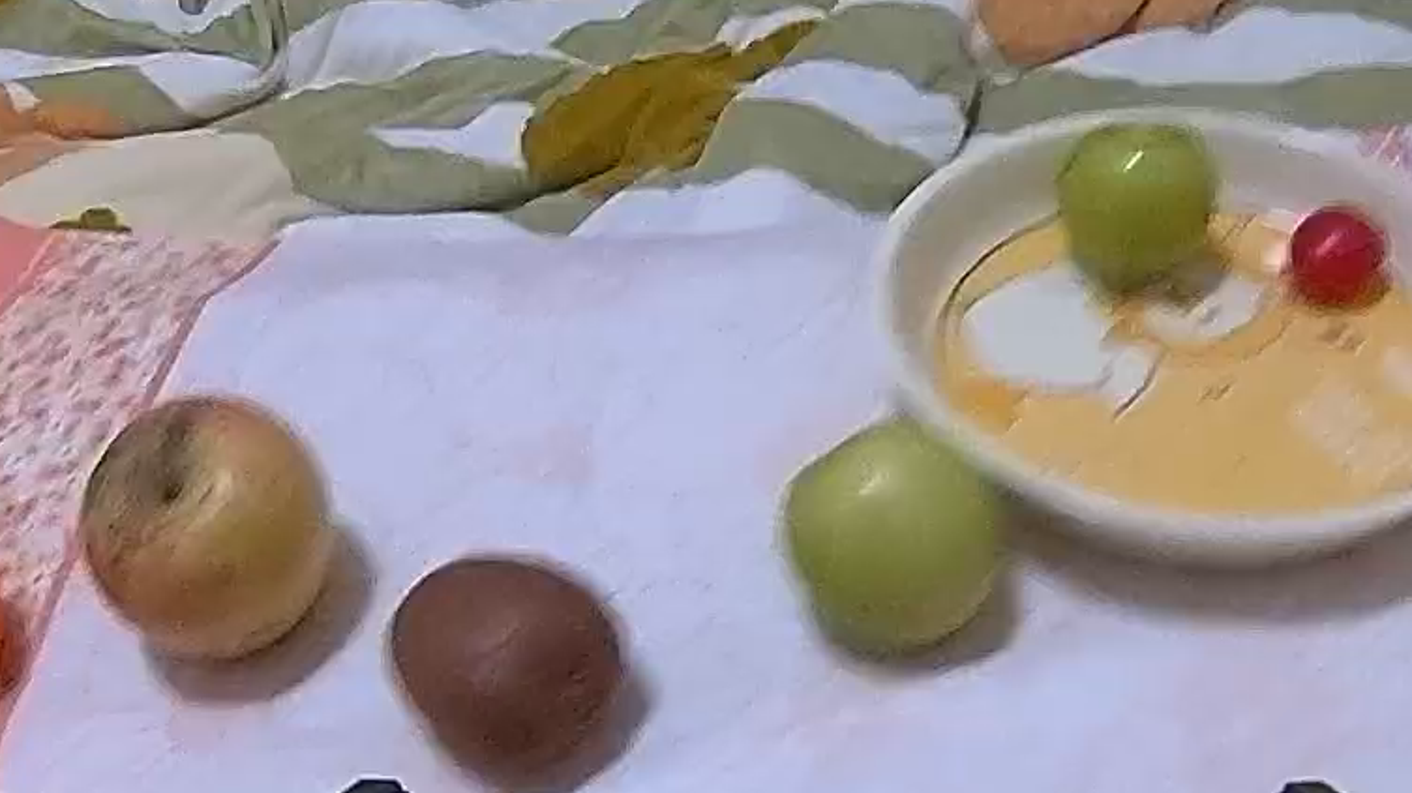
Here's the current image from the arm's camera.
From this photo, how wide is the green apple at (891, 527)?
a: 0.02 metres
b: 0.05 metres
c: 0.09 metres
d: 0.03 metres
b
what is distance between the striped quilt at (557, 2) and the green apple at (891, 527)
a: 0.58 metres
b: 0.83 metres
b
which one is more distant the small red fruit at (1339, 248) or the green apple at (891, 527)
a: the green apple
b: the small red fruit
b
